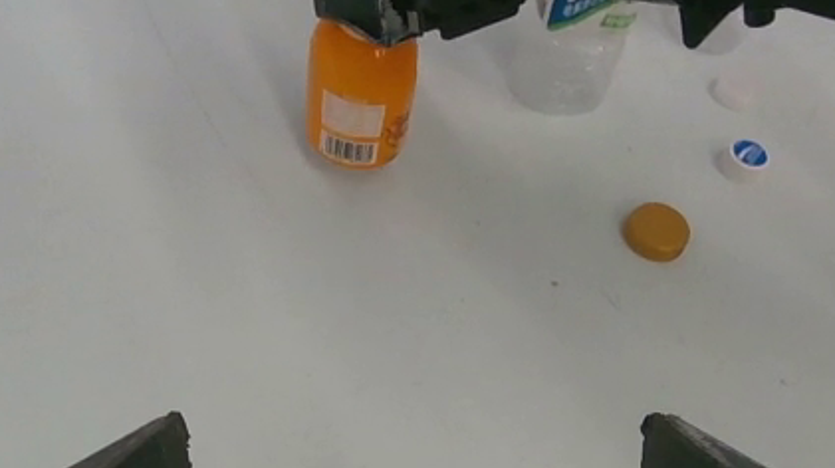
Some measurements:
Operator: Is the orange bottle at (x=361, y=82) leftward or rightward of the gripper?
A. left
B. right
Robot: A. left
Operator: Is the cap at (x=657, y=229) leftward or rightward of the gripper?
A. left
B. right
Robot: B. right
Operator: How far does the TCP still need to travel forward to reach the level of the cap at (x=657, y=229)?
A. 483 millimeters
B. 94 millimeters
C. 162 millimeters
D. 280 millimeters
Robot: D. 280 millimeters
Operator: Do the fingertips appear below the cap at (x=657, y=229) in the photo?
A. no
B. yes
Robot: B. yes
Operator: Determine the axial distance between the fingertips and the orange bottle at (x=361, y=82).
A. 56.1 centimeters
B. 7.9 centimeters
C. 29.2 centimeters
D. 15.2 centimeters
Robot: C. 29.2 centimeters
